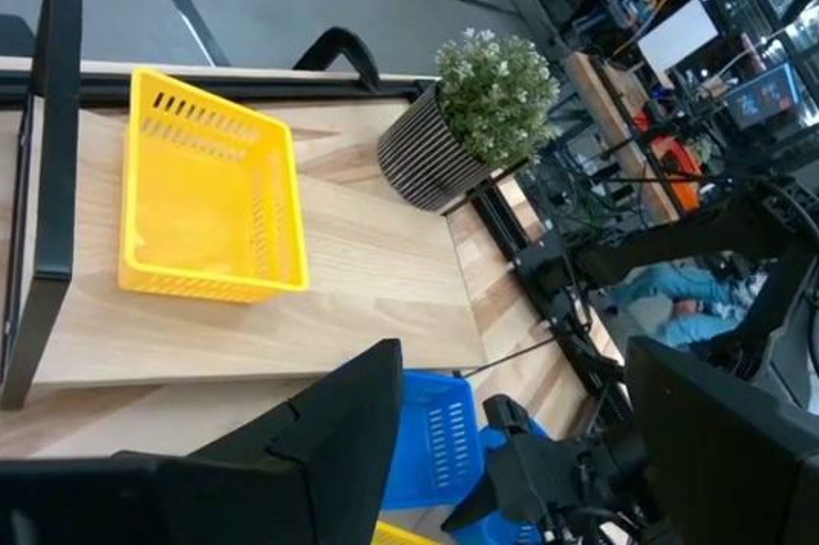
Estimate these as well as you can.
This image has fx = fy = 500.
Which sits in front relative to the camera, the potted plant at 472,126 or the blue basket at 438,461?
the blue basket

How long is the potted plant at 472,126, measured along its longest visible side?
roughly 0.236 meters

Estimate the potted plant at 472,126's real width, not how big it looks in the image.
roughly 0.132 meters

